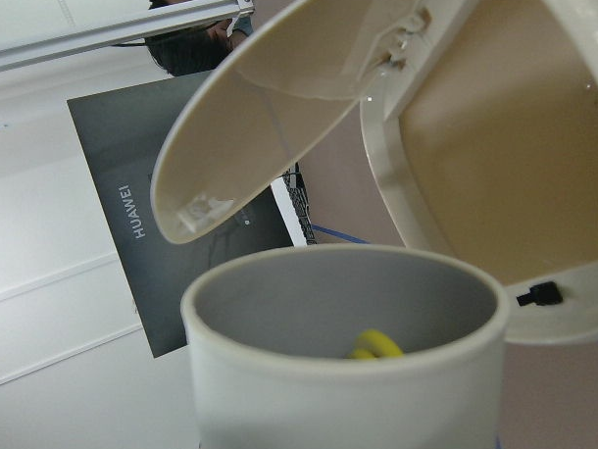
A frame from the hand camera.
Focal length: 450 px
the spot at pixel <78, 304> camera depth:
252 cm
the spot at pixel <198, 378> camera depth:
10 cm
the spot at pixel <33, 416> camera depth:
250 cm
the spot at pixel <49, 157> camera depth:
241 cm
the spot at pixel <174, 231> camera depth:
14 cm
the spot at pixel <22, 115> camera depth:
205 cm
